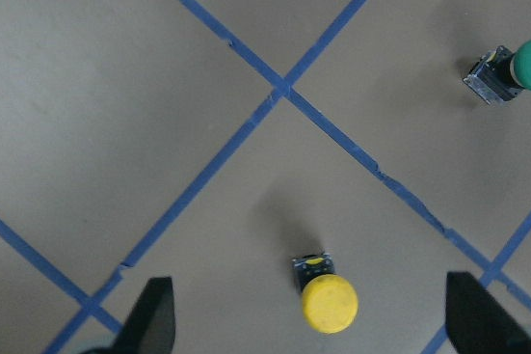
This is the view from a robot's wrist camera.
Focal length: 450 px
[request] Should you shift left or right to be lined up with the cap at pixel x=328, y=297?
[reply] right
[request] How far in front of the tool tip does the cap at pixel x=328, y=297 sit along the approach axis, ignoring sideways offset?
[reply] 13.1 centimetres
